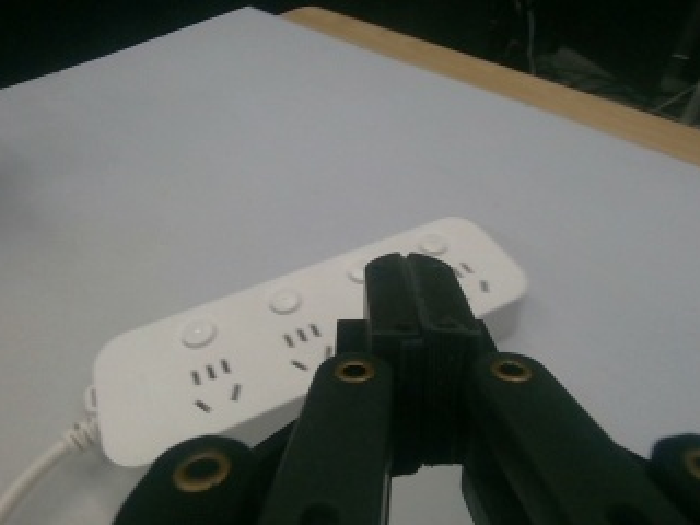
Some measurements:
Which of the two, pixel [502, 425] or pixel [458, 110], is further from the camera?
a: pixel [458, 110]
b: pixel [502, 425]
a
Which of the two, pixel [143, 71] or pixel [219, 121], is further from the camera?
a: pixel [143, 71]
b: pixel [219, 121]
a
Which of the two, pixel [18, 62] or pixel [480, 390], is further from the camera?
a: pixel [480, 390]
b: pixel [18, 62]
b
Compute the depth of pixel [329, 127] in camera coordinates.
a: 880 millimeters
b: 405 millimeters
b
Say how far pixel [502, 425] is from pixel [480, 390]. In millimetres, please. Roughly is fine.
7 millimeters
